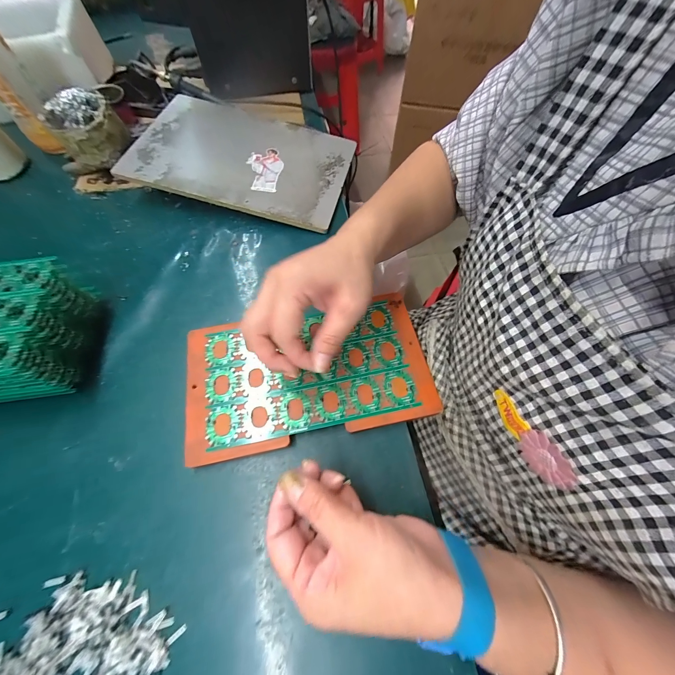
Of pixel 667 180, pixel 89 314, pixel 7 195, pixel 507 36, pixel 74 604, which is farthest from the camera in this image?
pixel 507 36

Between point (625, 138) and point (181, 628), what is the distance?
0.441m

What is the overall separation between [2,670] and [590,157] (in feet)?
1.743

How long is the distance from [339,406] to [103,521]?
22.7 centimetres

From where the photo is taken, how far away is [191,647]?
212 millimetres

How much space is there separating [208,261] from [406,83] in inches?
53.59

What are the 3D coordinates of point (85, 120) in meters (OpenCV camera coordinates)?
(-0.345, -0.298, 0.392)

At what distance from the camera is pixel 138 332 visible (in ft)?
1.081

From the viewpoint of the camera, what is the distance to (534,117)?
0.203 metres

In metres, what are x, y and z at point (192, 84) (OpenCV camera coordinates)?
(-0.248, -0.431, 0.488)

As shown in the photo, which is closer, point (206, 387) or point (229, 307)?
point (206, 387)

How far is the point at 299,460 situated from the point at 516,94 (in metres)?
0.347

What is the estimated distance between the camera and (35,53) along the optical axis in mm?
435

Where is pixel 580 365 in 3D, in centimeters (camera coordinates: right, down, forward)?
(14.1, 1.6, 16.6)

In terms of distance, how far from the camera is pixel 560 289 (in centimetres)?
17.1

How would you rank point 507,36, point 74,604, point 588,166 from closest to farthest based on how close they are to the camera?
1. point 588,166
2. point 74,604
3. point 507,36

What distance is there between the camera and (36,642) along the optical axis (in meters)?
0.210

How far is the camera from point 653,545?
144 millimetres

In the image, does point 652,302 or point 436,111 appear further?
point 436,111

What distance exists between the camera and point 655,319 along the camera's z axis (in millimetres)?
147

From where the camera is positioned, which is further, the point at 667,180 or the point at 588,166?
the point at 588,166

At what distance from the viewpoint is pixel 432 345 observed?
14.30 inches

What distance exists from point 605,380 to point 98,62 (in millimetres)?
963
